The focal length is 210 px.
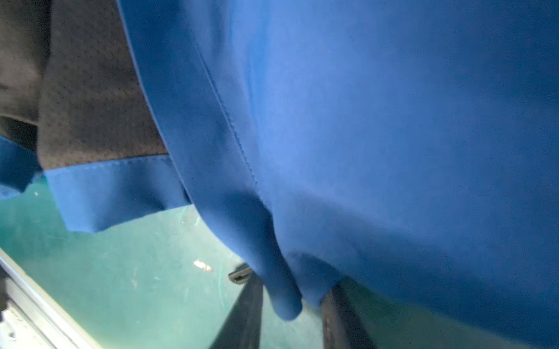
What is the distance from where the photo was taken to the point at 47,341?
0.249 meters

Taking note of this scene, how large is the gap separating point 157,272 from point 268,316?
8.2 cm

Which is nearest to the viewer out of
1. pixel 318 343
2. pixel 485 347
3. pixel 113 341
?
pixel 485 347

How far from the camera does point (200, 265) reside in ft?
0.437

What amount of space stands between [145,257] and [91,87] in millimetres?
109

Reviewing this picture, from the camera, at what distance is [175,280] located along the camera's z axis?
145 mm

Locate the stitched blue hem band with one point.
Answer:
[112, 194]

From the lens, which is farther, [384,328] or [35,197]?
[35,197]

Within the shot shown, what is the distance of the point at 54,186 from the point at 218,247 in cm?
7.5

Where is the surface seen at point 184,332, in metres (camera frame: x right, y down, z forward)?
(-0.062, 0.095, 0.150)

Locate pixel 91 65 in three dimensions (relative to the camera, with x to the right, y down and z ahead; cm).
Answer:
(-7.7, -4.2, 8.8)

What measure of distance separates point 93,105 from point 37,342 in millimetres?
319

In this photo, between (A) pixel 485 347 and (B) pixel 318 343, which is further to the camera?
(B) pixel 318 343

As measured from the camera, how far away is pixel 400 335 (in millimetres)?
91

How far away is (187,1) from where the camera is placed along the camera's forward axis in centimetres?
7.3

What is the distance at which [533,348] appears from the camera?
0.072m

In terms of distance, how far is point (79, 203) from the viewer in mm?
93

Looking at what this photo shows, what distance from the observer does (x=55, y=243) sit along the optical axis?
20.7 centimetres
